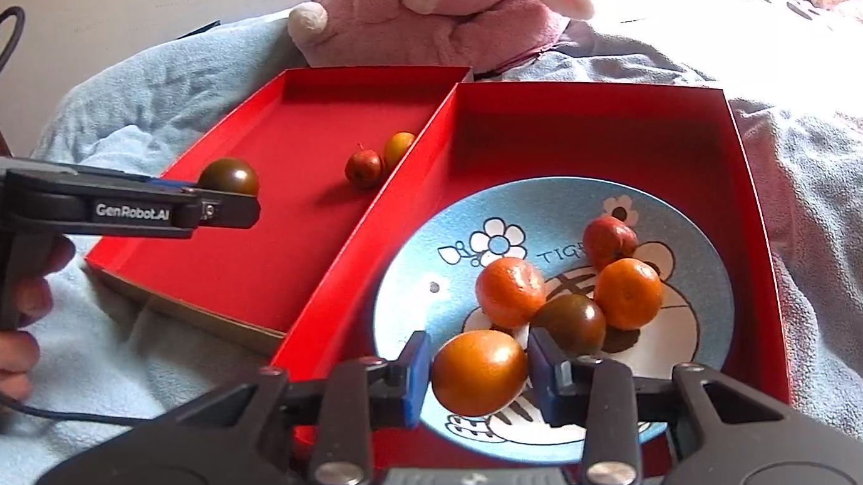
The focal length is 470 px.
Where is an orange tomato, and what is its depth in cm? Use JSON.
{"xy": [479, 373], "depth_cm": 13.0}
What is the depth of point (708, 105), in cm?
33.6
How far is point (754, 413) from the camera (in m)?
0.069
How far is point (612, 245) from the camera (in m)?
0.275
